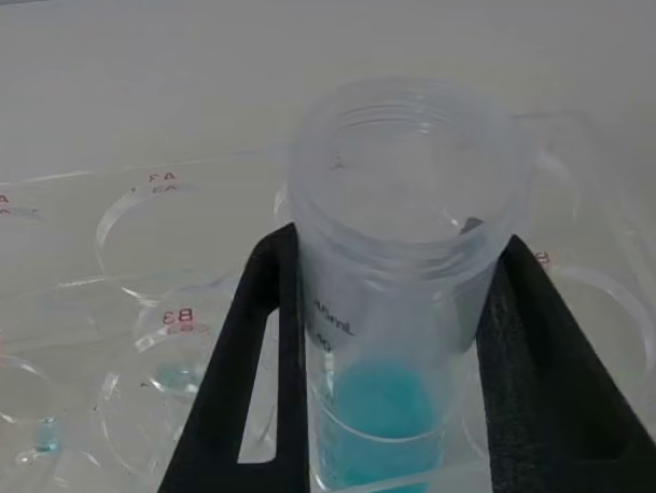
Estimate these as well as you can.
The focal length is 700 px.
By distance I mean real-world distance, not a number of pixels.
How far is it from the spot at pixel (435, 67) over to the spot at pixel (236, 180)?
approx. 10.3 cm
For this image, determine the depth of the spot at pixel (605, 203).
approx. 25.4 cm
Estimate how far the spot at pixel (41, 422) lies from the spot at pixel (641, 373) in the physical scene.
approx. 18.0 cm
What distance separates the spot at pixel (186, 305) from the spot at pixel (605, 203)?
approx. 15.4 cm
